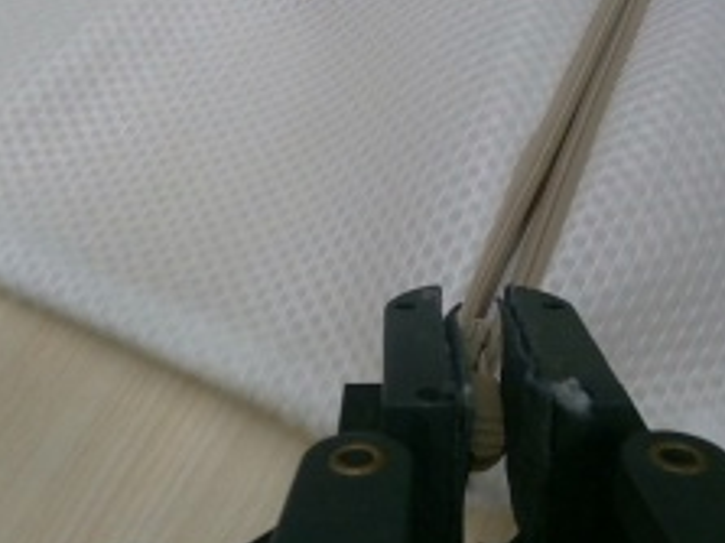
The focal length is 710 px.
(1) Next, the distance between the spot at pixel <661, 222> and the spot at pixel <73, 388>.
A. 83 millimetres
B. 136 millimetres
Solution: B
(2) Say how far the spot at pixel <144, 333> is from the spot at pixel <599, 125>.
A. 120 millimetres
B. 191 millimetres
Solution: A
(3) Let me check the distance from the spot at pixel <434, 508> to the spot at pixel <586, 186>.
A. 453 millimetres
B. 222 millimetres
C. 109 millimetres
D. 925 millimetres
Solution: C
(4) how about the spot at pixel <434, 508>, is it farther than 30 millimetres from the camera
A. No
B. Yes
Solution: B
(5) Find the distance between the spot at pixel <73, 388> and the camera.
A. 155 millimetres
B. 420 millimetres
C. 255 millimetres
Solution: A
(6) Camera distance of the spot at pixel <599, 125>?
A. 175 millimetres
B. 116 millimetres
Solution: A
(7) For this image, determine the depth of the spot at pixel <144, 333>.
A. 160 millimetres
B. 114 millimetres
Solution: A
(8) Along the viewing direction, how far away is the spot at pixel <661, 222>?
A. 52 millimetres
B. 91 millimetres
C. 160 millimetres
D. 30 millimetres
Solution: C
